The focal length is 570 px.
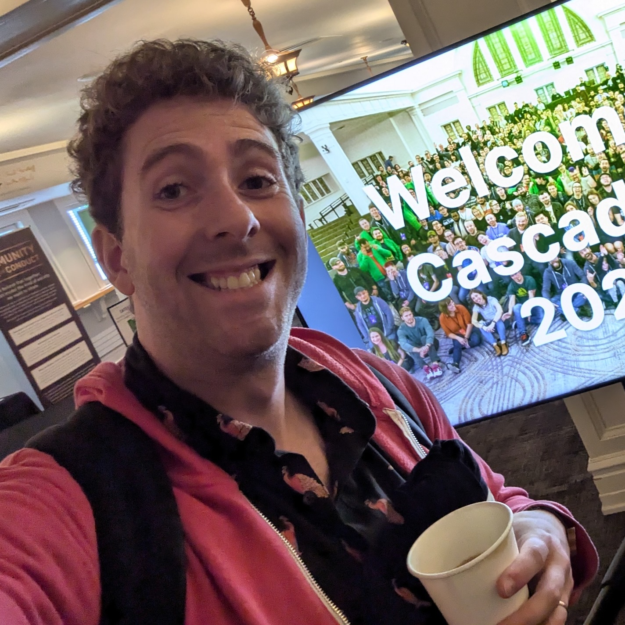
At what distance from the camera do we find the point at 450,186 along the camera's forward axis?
1.74 metres

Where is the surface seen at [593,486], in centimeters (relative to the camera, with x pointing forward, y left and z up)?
(243, -119, -74)

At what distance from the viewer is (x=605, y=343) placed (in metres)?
1.72

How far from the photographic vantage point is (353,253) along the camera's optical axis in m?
1.86

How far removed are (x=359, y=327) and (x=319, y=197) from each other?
17.5 inches

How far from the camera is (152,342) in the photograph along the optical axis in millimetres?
829

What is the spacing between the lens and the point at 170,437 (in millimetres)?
723

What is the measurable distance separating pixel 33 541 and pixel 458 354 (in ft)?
4.78

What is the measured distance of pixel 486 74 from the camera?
1.66 metres

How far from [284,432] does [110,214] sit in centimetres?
43

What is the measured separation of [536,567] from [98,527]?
476 millimetres

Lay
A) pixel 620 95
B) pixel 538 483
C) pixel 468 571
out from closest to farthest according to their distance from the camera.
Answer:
pixel 468 571 → pixel 620 95 → pixel 538 483

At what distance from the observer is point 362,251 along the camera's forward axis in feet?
6.09

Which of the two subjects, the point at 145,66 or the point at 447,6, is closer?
the point at 145,66

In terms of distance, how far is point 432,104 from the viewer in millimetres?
1723

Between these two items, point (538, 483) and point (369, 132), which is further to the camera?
point (538, 483)

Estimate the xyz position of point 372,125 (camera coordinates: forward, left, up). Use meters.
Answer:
(1.78, -0.19, 0.58)

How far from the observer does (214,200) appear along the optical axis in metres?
0.79

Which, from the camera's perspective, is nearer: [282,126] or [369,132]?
[282,126]

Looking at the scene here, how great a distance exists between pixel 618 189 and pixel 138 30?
346cm

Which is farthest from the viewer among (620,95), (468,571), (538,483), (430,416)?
(538,483)

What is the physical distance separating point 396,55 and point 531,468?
6.93 m

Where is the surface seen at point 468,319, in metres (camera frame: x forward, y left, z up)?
(1.80, -0.49, -0.02)
